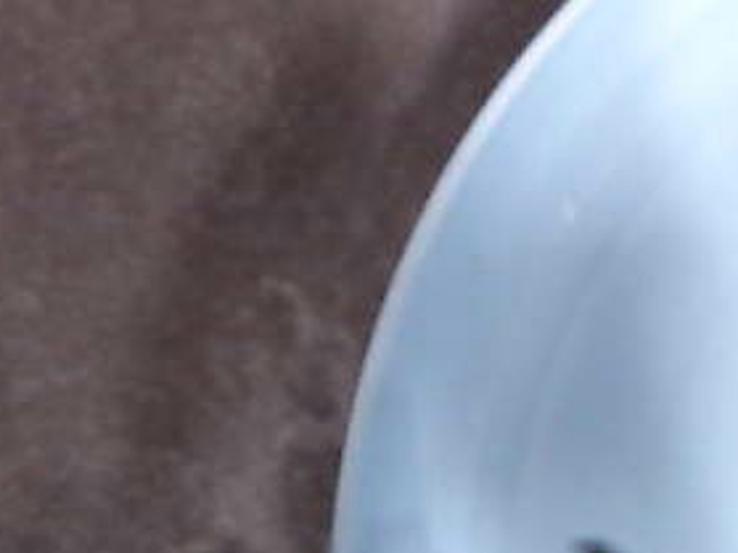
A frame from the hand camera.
**Question:** Pixel (540, 78) and pixel (271, 25): which is further from the camera?
**Answer:** Pixel (271, 25)

**Question:** please estimate depth for pixel (710, 369)
[millimeters]
**Answer:** Roughly 160 millimetres

**Question:** I'd like the distance from the camera to pixel (715, 347). [millimeters]
**Answer:** Roughly 160 millimetres

**Question:** Compute the depth of pixel (88, 160) in camera coordinates. [millimeters]
**Answer:** Roughly 164 millimetres

**Question:** Give me the depth of pixel (257, 162). [millimeters]
**Answer:** Roughly 165 millimetres

**Question:** In this picture, how far from the camera is pixel (501, 551)? [millimeters]
**Answer:** Roughly 156 millimetres

